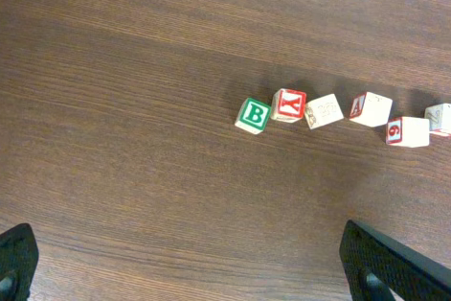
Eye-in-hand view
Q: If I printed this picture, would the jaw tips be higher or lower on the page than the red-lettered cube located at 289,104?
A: Lower.
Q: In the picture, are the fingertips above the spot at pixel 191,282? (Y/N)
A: Y.
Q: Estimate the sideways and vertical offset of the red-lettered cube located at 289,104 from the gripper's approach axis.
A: 11.1 cm to the right and 5.7 cm down.
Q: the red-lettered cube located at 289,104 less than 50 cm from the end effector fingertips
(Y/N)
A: Y.
